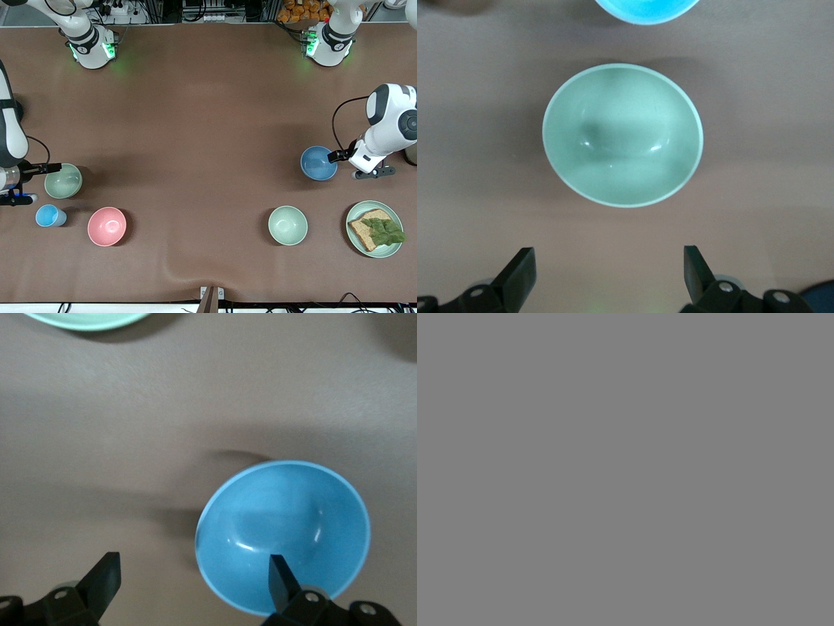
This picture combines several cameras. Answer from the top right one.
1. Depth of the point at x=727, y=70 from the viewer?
8.9 inches
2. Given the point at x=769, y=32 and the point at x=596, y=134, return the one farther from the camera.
the point at x=596, y=134
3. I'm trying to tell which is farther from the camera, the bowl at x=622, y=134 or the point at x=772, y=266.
the point at x=772, y=266
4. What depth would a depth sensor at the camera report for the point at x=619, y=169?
10.5 inches
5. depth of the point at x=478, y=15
8.7 inches
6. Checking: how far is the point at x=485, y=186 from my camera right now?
12.7 inches
